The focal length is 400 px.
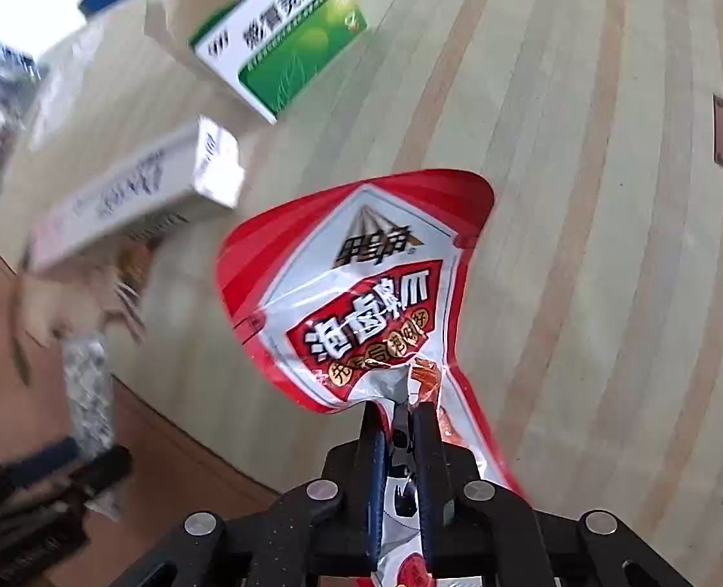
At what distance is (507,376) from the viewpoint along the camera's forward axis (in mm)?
183

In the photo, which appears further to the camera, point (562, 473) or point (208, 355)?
point (208, 355)

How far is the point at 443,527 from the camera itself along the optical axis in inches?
2.75

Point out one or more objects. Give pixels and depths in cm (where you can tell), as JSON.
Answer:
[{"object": "wrapper", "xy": [364, 287]}, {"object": "desk", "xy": [627, 261], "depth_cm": 16.9}]

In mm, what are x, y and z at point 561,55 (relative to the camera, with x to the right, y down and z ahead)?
(122, -153, 192)

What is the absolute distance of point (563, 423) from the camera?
6.71 inches

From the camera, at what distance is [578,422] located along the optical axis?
0.168m

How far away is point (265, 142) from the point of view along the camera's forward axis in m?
0.248

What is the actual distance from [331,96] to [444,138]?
3.28 inches

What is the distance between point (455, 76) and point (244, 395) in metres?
0.231

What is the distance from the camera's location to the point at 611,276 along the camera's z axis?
171 millimetres

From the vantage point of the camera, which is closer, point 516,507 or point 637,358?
point 516,507

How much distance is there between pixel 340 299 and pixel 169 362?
0.186 metres

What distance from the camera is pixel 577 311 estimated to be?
175 mm

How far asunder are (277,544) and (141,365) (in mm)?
239

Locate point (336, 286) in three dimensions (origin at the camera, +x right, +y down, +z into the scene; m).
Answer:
(-0.007, -0.002, 0.114)

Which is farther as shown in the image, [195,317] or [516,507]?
[195,317]

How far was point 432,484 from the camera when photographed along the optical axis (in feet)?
0.268
